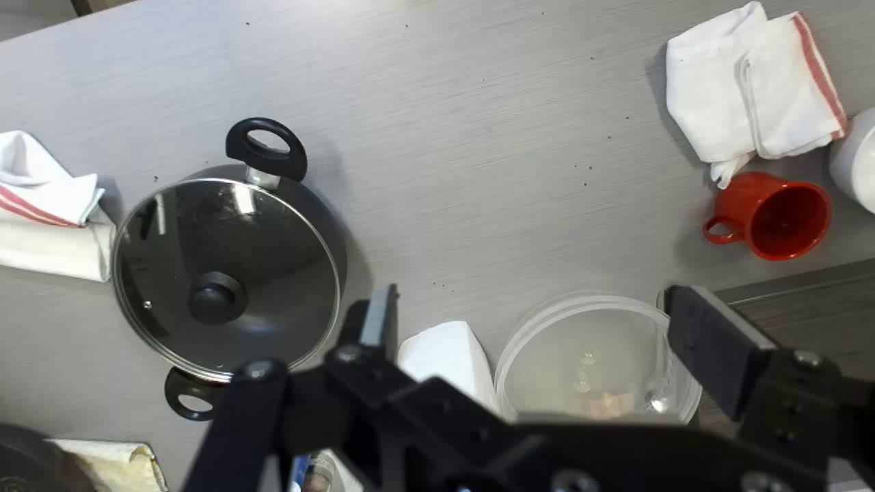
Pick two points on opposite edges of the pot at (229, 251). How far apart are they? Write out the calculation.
True size ≈ 25.2 cm
Edge pixels: (132, 326), (327, 208)
Apparent size = √((327 − 132)² + (326 − 208)²) = 228 px
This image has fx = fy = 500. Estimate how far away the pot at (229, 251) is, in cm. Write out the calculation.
Distance from the camera = focal length × true size ÷ apparent size = 500 × 25.2 ÷ 228 = 55.3 cm
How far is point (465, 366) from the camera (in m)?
0.586
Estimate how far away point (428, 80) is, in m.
0.567
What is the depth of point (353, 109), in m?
0.579
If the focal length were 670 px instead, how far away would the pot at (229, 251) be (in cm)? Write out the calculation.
Distance from the camera = focal length × true size ÷ apparent size = 670 × 25.2 ÷ 228 = 74.1 cm
